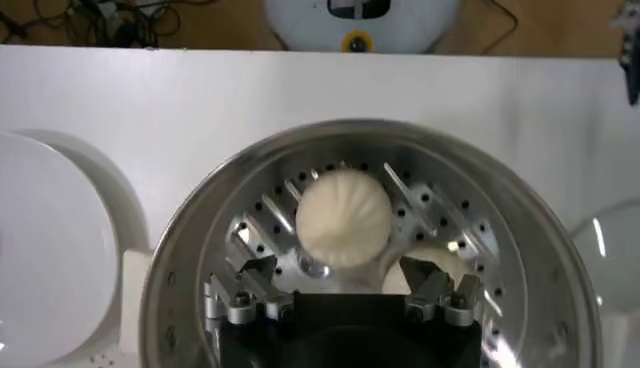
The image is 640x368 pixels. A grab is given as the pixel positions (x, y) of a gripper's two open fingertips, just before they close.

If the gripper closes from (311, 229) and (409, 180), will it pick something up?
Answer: No

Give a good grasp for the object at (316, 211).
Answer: [[288, 206], [401, 225]]

